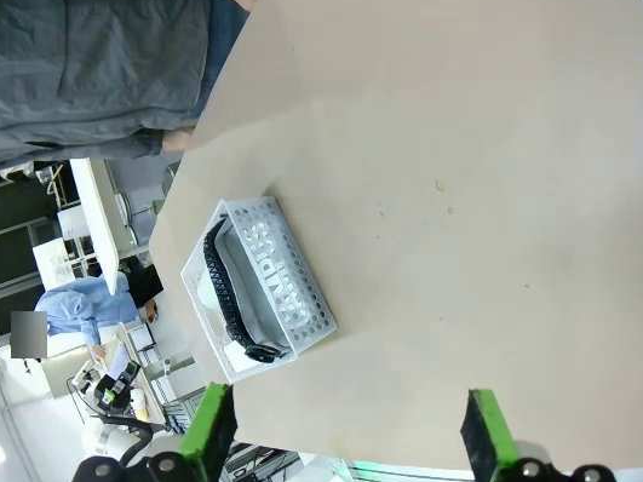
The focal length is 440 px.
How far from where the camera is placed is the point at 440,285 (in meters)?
0.365

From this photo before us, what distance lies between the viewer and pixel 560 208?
0.258m

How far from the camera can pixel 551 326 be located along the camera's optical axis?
0.281 meters

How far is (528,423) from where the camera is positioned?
12.66 inches

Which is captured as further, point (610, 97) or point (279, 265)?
point (279, 265)

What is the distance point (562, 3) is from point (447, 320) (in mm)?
266

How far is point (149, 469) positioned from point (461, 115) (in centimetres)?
29.4

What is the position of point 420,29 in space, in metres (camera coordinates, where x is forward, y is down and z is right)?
(0.298, -0.158, 0.074)

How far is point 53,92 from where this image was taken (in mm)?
523

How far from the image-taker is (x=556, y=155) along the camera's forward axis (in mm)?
249

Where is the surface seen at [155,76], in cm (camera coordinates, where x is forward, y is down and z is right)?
(60.7, -25.1, -24.9)

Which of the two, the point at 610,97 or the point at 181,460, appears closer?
the point at 181,460

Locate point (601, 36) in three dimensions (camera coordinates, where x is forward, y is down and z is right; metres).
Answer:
(0.197, -0.119, 0.158)

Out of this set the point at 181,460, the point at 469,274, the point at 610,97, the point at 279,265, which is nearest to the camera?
the point at 181,460

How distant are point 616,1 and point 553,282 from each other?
189 millimetres

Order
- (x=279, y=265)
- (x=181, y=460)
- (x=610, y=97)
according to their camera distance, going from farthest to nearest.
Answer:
(x=279, y=265)
(x=610, y=97)
(x=181, y=460)

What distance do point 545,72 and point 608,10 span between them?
0.060 metres

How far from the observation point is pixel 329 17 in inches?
14.32

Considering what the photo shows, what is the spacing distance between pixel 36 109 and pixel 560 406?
0.713m

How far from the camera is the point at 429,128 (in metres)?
0.324

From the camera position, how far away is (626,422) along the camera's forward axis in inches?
9.68

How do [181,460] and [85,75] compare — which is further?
[85,75]

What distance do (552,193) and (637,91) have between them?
0.090 meters
